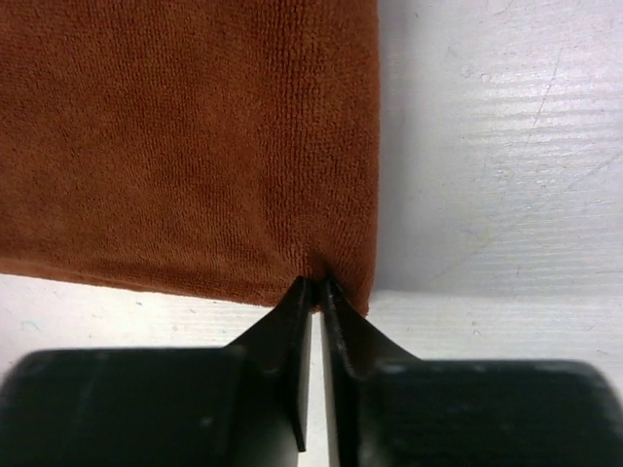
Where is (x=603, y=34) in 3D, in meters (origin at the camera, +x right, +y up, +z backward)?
(0.067, 0.048, -0.089)

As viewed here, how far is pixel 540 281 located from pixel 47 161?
184 millimetres

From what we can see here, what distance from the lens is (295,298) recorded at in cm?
11.7

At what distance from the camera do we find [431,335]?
0.157 meters

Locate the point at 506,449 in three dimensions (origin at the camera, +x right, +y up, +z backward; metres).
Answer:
(0.014, -0.016, -0.029)

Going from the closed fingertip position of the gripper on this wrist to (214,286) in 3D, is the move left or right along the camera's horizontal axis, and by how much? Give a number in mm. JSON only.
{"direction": "left", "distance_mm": 41}

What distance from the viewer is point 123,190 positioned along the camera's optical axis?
0.461ft

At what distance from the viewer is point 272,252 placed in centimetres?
13.8

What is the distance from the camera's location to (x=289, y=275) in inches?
5.61

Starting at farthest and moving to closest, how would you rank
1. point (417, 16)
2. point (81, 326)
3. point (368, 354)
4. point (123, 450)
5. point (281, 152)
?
point (81, 326) > point (281, 152) > point (417, 16) > point (368, 354) > point (123, 450)

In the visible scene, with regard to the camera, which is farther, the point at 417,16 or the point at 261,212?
the point at 261,212

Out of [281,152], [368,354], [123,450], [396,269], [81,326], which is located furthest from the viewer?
[81,326]

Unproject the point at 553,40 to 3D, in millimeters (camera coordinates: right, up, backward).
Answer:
(57, 48, -92)

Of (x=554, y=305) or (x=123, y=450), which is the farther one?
(x=554, y=305)

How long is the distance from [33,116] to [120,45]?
0.048 m

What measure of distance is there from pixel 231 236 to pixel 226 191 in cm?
1.8

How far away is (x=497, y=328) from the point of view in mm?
146

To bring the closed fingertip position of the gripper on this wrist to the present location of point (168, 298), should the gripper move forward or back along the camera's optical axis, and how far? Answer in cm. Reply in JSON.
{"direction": "forward", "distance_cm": 3.4}

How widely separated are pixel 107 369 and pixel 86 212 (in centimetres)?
14.0

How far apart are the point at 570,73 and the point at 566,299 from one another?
0.076 meters

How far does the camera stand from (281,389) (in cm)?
6.3

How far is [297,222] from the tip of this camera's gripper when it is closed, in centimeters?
3.3

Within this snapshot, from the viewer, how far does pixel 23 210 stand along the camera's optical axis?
15.7 centimetres

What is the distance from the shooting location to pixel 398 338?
6.38 inches

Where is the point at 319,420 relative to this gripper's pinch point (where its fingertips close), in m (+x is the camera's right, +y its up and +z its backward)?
(0.002, -0.083, -0.063)

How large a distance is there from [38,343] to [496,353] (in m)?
0.268

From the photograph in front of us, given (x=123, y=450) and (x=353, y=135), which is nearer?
(x=123, y=450)
